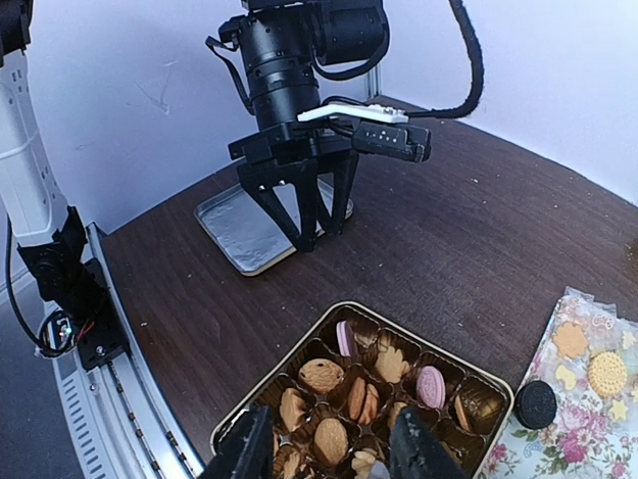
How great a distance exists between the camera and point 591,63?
399 millimetres

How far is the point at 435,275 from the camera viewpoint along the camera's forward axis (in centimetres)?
39.1

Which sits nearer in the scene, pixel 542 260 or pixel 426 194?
pixel 542 260

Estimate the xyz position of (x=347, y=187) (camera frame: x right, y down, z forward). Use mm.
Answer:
(25, -45, 300)

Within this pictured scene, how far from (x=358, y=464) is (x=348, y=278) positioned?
223mm

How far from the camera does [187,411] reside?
30.2 cm

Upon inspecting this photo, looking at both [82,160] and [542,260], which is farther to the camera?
[82,160]

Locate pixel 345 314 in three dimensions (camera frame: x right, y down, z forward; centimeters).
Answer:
(2.4, 6.8, 31.2)

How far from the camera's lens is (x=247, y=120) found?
2.169 ft

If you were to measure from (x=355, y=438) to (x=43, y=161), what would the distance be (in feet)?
1.27

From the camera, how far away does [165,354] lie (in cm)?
35.2

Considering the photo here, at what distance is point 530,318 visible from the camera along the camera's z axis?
0.33m

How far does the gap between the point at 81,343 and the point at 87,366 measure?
0.04 meters

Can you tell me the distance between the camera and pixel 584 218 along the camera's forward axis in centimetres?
42.3

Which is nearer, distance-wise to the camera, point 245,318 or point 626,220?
point 245,318

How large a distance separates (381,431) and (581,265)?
34.3 centimetres

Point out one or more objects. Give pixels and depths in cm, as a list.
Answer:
- dark round sandwich cookie [535, 404]: 24.2 cm
- floral paper [565, 424]: 23.5 cm

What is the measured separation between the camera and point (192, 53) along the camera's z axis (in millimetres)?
524
